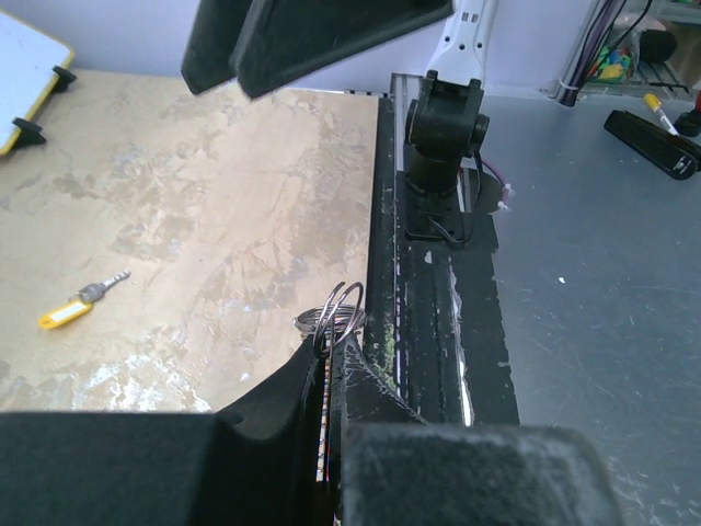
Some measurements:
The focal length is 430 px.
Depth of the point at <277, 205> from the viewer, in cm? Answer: 54.6 cm
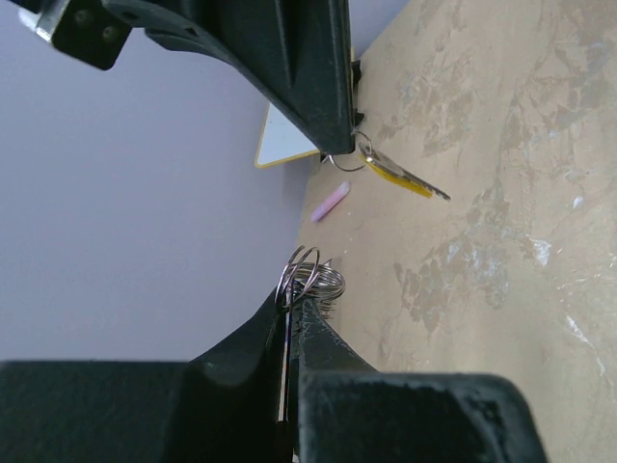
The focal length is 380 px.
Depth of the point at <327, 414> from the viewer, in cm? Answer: 3.6 cm
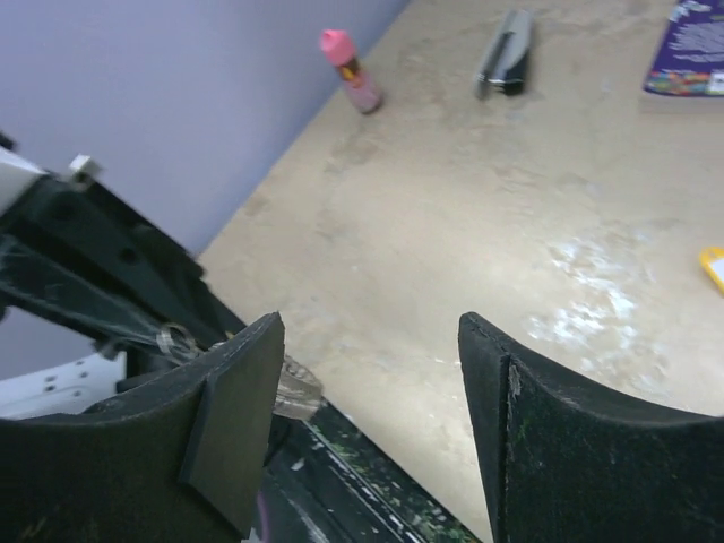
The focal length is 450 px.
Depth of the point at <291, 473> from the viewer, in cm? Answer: 46.5 cm
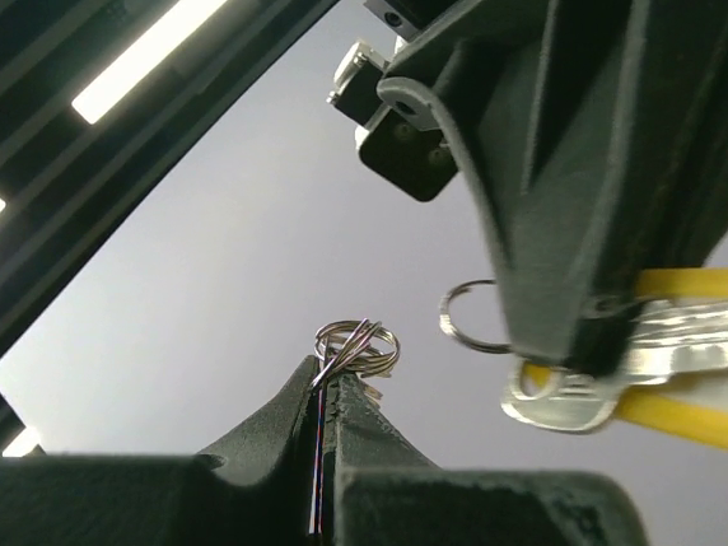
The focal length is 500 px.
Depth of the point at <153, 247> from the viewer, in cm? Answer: 96.1 cm
